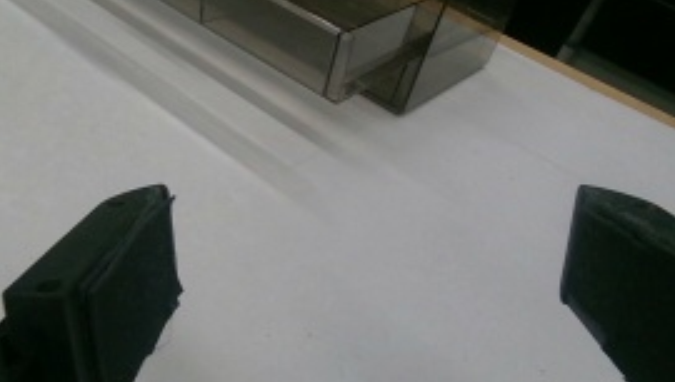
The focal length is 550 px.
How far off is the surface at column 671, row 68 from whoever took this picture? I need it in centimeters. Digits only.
147.3
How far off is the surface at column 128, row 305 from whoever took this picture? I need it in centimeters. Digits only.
7.8
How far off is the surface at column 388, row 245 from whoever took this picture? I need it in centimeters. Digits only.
21.0
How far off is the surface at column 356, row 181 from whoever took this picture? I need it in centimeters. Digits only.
23.7
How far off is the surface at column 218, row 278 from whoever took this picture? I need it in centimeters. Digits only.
17.4
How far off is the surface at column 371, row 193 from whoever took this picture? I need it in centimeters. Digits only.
23.4
